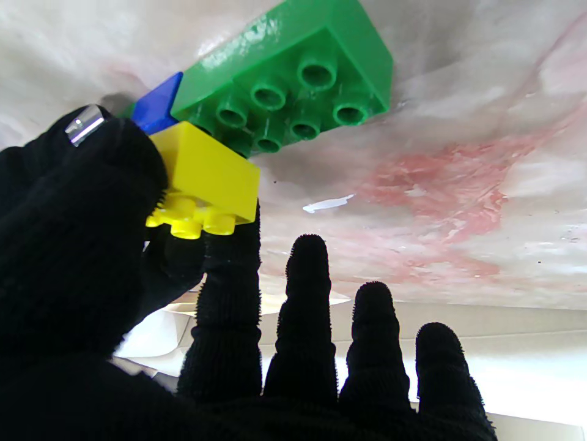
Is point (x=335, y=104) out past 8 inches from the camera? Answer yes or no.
No
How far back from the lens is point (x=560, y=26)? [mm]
Looks like 85 millimetres.
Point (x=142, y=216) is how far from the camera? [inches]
Approximately 2.8 inches.
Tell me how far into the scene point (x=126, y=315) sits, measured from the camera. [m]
I'd say 0.064 metres.
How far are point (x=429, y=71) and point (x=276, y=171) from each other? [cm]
Best guess: 9.0 centimetres.
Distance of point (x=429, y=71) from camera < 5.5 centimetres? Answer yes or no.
No
